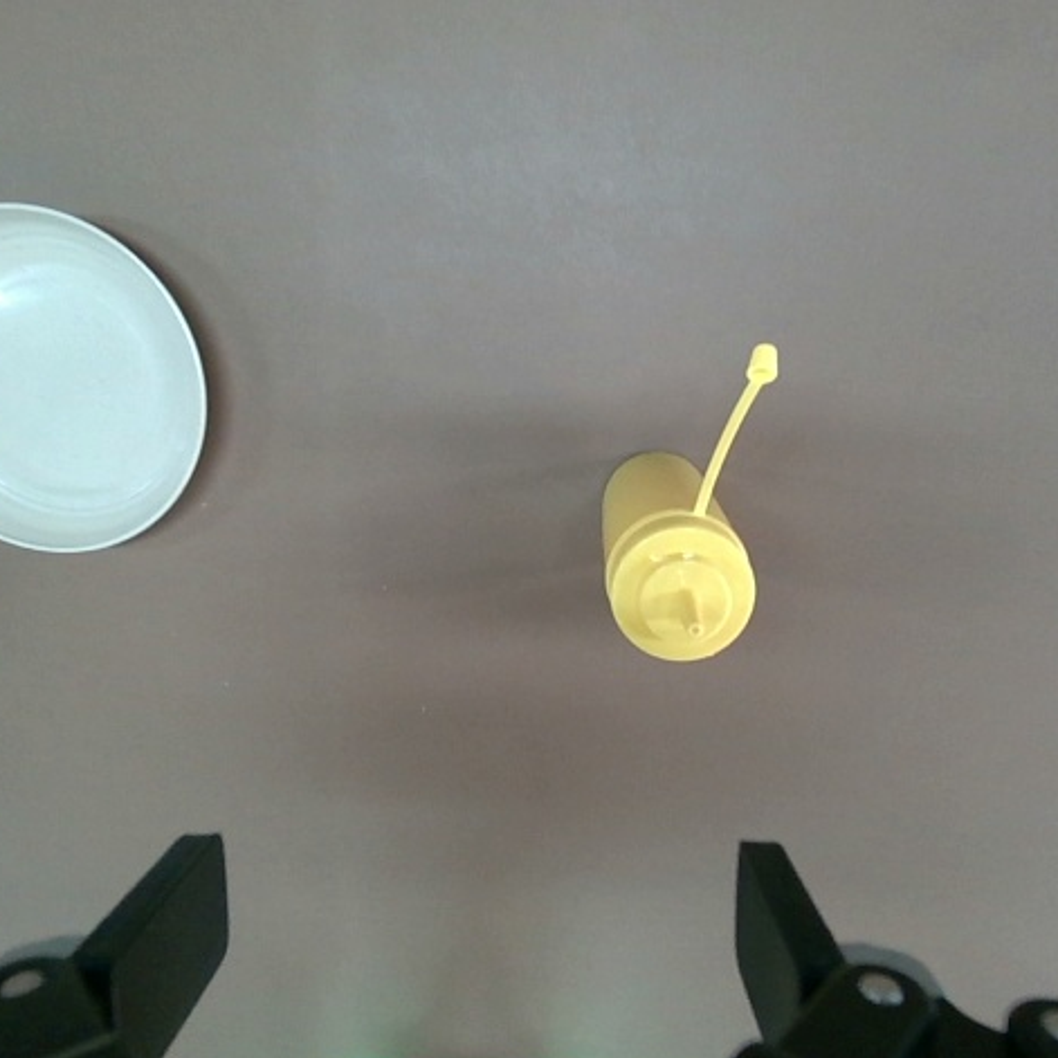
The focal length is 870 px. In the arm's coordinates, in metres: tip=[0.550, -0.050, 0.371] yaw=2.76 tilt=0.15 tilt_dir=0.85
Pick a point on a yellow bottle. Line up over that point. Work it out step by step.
Yellow bottle: pixel (677, 580)
Going straight down, the gripper lands at: (554, 480)
Error right in the image ≈ 0.056 m
Error up in the image ≈ -0.009 m
Image right, in the arm's axes = (cos(yaw), sin(yaw)) = (cos(2.76), sin(2.76)) = (-0.928, 0.372)
Image up, in the arm's axes = (-sin(yaw), cos(yaw)) = (-0.372, -0.928)
Move = error right × image right + error up × image up = 0.056 × (-0.928, 0.372) + (-0.009) × (-0.372, -0.928) = (-0.049, 0.029) m
Goal = tip + move = (0.550, -0.050) + (-0.049, 0.029) = (0.501, -0.021) m
Distance to move = √((-0.049)² + 0.029²) = 0.057 m
Lined up already (within 0.02 m)? 0.057 ≥ 0.02, so no
